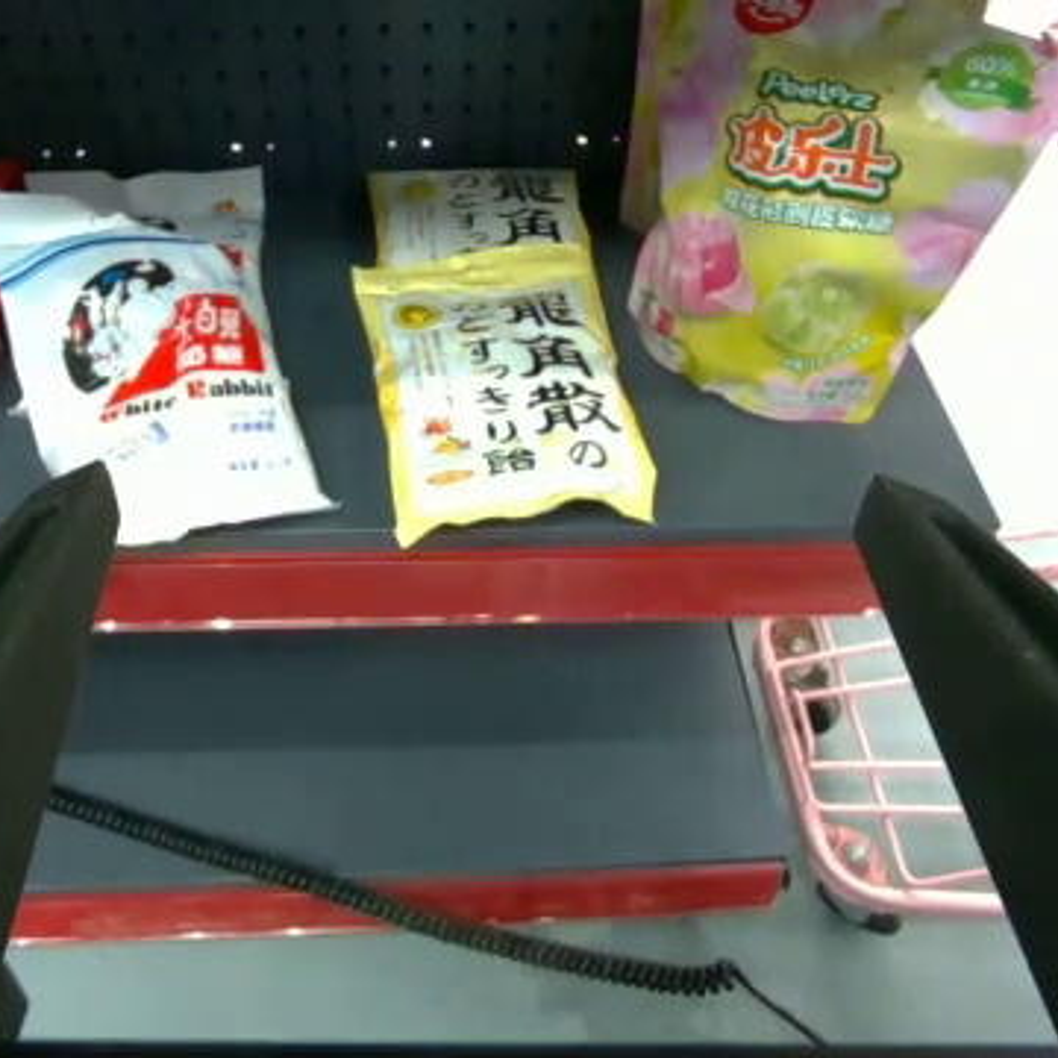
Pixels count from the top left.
**Find the true width of the yellow bag seen at [512, 427].**
4.7 in

